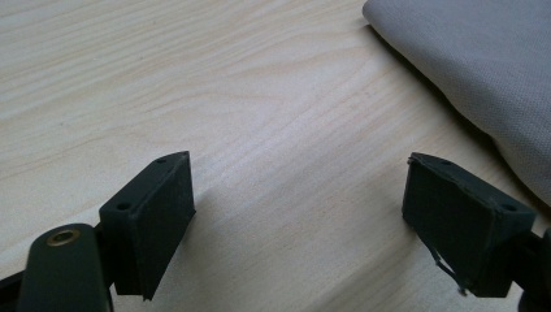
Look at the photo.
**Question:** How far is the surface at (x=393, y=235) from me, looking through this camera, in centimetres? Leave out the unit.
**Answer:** 10.0

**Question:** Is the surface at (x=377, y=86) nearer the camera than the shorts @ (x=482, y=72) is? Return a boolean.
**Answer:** False

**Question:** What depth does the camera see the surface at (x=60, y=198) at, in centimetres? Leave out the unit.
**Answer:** 10.5

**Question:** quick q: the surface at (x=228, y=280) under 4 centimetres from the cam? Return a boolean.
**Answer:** False

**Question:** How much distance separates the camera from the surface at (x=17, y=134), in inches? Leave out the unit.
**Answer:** 4.7

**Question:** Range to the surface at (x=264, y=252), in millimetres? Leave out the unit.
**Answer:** 97

